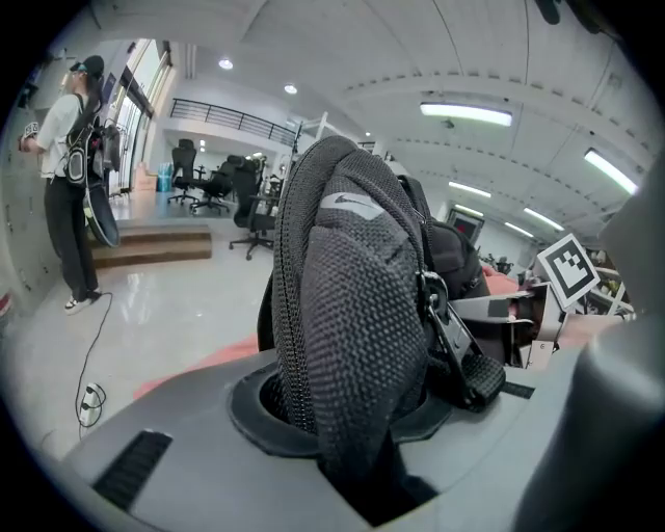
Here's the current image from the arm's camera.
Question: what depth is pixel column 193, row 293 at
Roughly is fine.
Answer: About 97 cm.

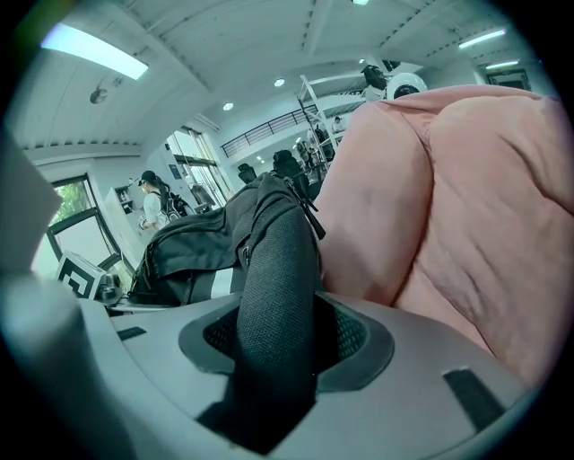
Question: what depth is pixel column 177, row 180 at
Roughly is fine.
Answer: About 264 cm.

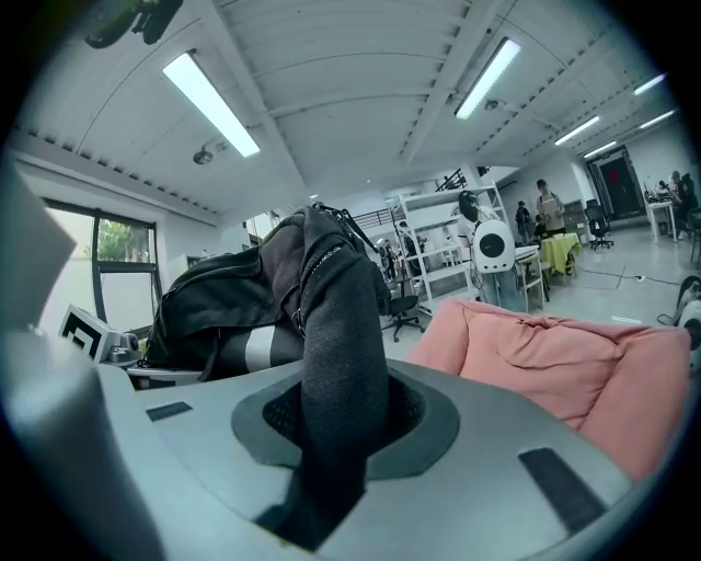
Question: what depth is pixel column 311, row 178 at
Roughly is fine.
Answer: About 248 cm.

